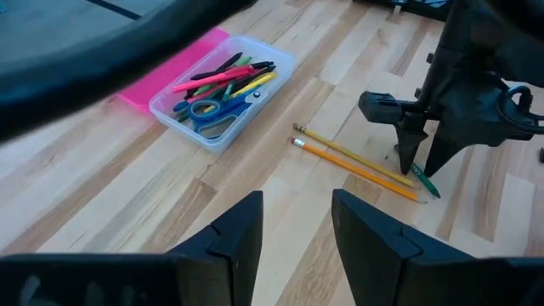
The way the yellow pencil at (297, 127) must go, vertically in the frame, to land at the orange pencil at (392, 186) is down.
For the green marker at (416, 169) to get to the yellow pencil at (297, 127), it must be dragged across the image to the left.
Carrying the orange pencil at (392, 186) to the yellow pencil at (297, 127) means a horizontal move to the left in the frame.
